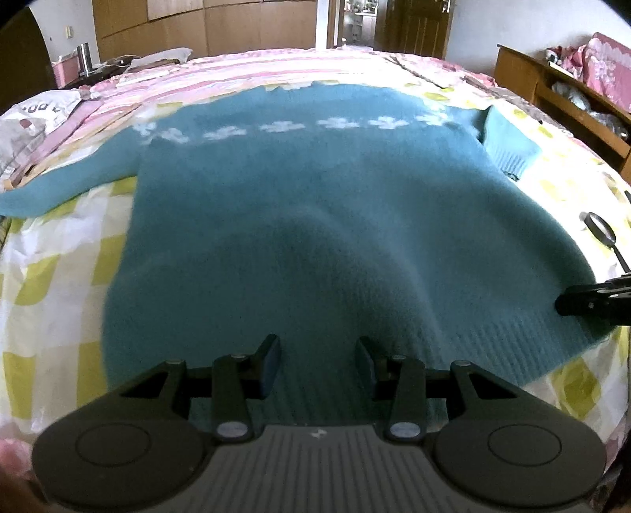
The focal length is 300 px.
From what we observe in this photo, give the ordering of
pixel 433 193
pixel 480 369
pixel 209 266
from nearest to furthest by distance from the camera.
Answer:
pixel 480 369, pixel 209 266, pixel 433 193

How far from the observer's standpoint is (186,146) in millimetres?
294

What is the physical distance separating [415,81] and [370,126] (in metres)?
0.482

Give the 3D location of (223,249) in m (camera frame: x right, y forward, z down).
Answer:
(-0.065, 0.199, -0.017)

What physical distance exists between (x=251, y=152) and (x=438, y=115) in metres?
0.305

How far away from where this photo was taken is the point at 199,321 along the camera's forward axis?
0.540 feet

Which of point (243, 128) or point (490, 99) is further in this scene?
point (490, 99)

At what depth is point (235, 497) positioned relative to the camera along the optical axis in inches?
1.55

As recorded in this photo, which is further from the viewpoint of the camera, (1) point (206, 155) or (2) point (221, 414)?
(1) point (206, 155)

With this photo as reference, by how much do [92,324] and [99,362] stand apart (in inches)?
1.34

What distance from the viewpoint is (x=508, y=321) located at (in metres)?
0.177

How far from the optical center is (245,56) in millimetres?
882

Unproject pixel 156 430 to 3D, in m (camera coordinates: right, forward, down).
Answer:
(-0.037, 0.053, 0.036)

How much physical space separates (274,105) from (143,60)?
4.431 feet

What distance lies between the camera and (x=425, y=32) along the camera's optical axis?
193.0 centimetres

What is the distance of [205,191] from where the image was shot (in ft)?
0.797

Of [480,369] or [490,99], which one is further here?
[490,99]

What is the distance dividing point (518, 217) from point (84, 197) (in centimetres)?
47.6

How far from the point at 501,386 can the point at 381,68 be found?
95.0 centimetres

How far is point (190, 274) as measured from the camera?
18.5 cm

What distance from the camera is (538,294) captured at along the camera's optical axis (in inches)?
7.59

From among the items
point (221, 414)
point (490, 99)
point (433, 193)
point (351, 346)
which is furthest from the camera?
point (490, 99)

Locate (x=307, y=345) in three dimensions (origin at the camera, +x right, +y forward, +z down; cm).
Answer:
(-0.5, 15.7, 3.8)
